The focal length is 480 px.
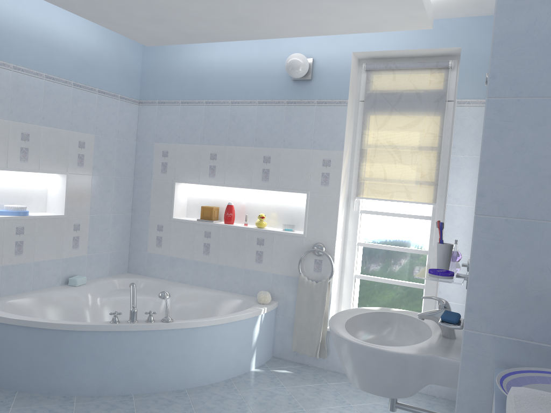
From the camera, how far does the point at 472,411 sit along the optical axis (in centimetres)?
137

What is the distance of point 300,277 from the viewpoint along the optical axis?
3652mm

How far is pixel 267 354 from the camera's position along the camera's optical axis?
3.71 m

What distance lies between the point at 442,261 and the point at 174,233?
2.91 metres

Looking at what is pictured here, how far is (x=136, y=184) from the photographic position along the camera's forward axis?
440cm

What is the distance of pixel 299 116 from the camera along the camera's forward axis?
12.2ft

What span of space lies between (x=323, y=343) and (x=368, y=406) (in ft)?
2.10

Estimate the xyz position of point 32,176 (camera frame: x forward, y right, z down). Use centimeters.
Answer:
(366, -187, -23)

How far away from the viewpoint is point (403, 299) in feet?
11.8

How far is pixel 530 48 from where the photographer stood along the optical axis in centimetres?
130

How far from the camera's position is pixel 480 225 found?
136 centimetres

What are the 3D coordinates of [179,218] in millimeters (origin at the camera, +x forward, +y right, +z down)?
(4284, -862, 104)

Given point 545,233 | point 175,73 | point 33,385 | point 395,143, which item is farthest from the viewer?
point 175,73

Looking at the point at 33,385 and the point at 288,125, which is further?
the point at 288,125

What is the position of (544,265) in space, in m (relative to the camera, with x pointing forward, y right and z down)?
(1.29, 0.73, 0.16)

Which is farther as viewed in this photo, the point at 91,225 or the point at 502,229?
the point at 91,225

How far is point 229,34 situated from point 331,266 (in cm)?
183

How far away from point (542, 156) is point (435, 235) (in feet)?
7.35

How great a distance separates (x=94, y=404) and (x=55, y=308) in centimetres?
101

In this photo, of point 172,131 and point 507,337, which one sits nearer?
point 507,337

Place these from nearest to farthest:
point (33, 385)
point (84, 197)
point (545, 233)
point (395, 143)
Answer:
point (545, 233) → point (33, 385) → point (395, 143) → point (84, 197)

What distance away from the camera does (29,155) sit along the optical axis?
341cm

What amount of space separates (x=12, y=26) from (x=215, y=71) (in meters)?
1.51
